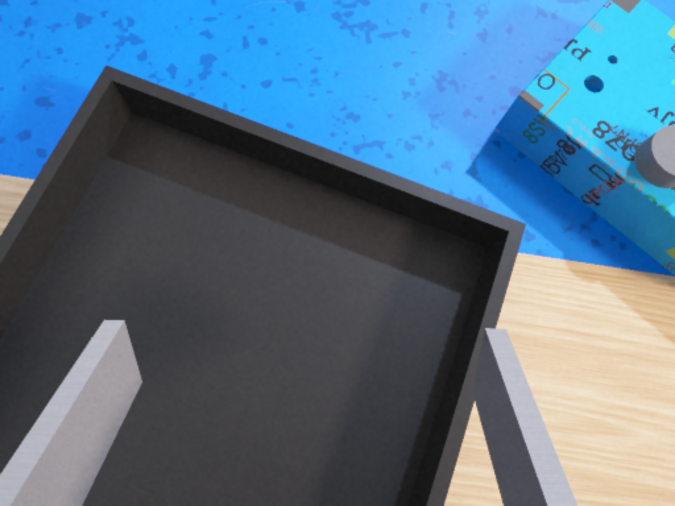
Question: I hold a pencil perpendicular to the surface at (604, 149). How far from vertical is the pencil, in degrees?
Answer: 0

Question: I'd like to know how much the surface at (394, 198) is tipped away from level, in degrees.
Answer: 90

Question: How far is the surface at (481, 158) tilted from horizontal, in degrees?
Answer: 0

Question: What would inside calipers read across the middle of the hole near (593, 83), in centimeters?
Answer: 0.8

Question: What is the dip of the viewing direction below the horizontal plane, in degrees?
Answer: 74

